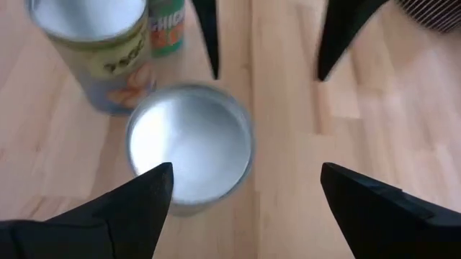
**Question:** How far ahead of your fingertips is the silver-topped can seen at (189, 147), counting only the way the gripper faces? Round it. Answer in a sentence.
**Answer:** To be level with the silver-topped can seen at (189, 147), the gripper must still advance 2 centimetres.

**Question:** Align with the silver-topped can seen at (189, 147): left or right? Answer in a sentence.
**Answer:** In this image, the silver-topped can seen at (189, 147) sits on the gripper's left.

